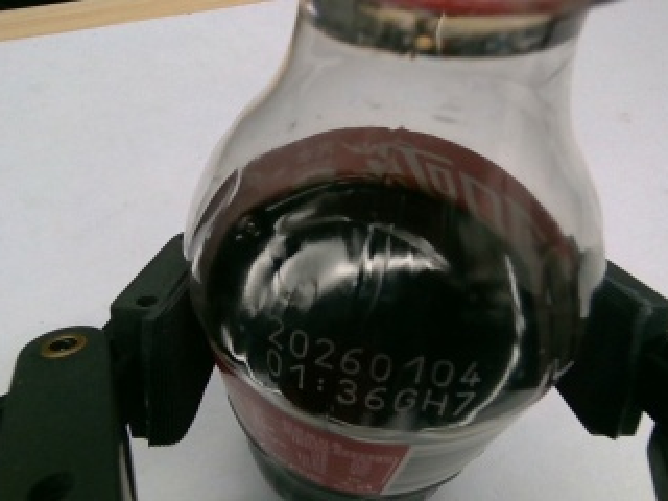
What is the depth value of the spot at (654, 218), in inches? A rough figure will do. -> I'd estimate 9 inches.
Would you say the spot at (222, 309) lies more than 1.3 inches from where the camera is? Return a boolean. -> true
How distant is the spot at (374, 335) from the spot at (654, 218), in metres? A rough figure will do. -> About 0.22 metres.
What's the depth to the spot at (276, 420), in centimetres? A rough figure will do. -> It's 7 centimetres away.
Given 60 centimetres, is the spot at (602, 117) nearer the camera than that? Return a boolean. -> true
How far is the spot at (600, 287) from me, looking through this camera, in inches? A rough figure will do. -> I'd say 3 inches.
